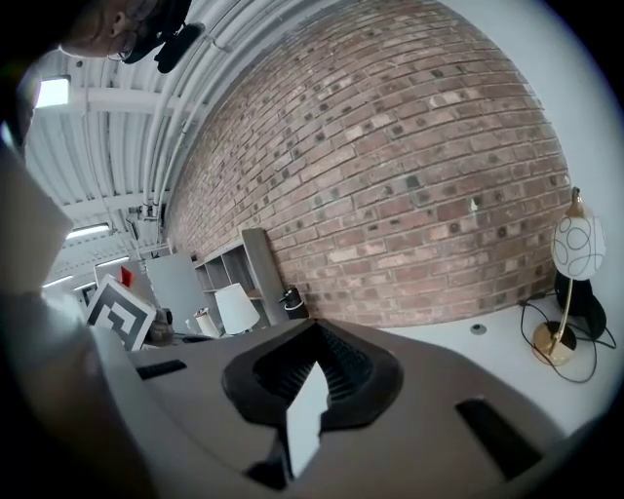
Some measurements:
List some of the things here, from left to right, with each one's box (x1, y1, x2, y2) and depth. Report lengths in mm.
1. grey shelf unit: [195, 228, 288, 332]; 832 mm
2. white lampshade: [215, 284, 260, 335]; 506 mm

